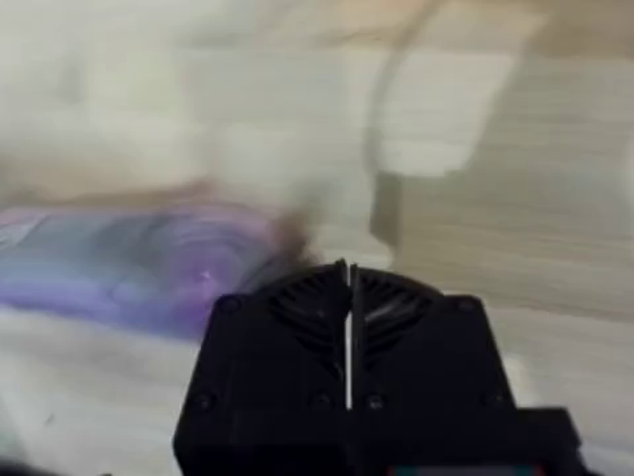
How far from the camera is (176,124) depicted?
30.6 centimetres

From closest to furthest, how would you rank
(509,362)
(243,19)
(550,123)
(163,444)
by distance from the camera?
(550,123) → (243,19) → (509,362) → (163,444)

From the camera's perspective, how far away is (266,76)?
27.6 cm

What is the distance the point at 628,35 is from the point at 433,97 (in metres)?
0.092

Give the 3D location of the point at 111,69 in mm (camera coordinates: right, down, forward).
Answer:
(-127, -105, 307)

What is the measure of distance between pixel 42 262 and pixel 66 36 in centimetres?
14.3

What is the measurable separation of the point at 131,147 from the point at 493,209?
0.230m

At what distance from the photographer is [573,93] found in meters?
0.229

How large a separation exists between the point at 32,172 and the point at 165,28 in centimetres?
15.4

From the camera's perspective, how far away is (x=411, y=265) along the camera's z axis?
11.36 inches

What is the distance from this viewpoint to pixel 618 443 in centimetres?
28.9

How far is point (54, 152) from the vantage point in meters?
0.343

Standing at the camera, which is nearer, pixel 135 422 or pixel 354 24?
pixel 354 24

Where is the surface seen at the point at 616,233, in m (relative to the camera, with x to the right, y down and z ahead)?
(0.158, -0.002, 0.246)

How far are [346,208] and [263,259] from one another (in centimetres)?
6.0

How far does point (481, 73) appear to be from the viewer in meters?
0.240

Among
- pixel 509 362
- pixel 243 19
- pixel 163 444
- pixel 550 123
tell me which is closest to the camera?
pixel 550 123

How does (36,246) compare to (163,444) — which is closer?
(36,246)

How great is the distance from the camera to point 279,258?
31.0 cm

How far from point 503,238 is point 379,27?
0.133 metres

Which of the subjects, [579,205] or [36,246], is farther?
[36,246]

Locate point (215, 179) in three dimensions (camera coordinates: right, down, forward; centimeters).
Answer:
(-6.4, -3.7, 31.0)

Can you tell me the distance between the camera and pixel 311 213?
29.8 cm
